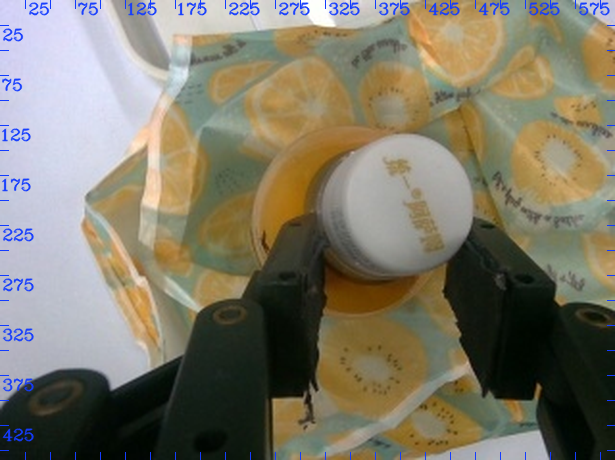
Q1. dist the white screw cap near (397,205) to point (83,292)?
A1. 205 mm

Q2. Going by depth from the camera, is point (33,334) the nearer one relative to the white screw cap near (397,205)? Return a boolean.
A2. false

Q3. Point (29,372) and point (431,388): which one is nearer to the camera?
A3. point (431,388)

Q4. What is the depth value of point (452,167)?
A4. 86 mm

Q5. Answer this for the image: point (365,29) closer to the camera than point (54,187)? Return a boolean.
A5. true

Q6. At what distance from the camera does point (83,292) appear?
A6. 233 mm

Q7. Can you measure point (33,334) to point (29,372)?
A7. 20 mm

